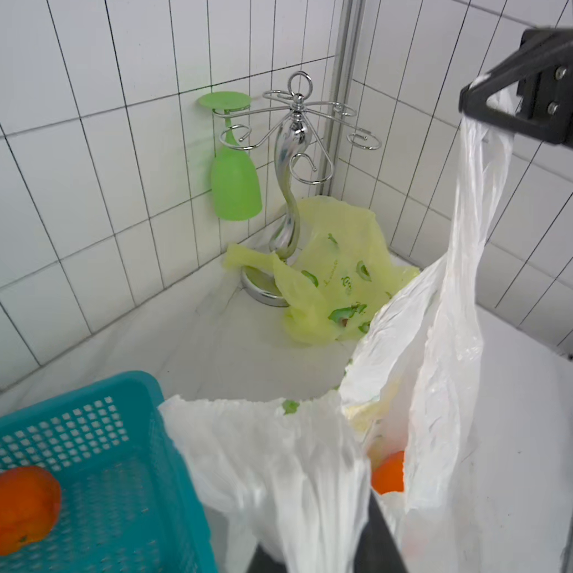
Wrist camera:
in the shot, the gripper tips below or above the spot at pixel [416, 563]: above
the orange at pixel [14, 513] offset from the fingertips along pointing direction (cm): 16.8
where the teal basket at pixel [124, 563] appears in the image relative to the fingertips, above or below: below
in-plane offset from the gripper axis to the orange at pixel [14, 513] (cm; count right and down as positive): -29.6, 25.3
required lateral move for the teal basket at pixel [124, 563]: left
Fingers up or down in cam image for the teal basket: down
